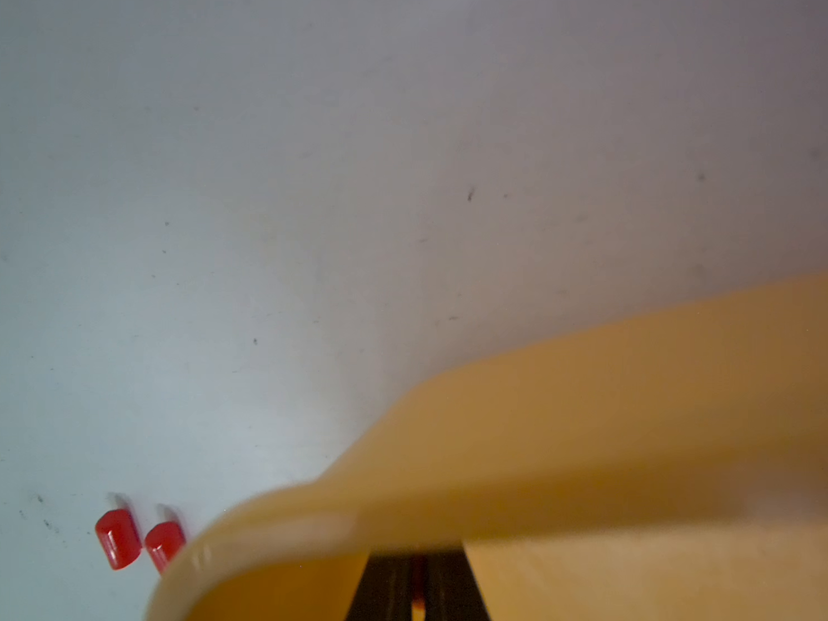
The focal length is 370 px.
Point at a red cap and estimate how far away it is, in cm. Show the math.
Position in the image: (118, 536)
Opposite edges: (107, 511), (131, 562)
Apparent size = √((131 - 107)² + (562 - 511)²) = 56 px
Physical size ≈ 2.4 cm
Depth = focal length × physical size / apparent size = 370 × 2.4 / 56 = 15.9 cm
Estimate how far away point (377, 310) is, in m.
0.100
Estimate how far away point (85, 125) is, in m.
0.117
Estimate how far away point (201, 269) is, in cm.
11.6
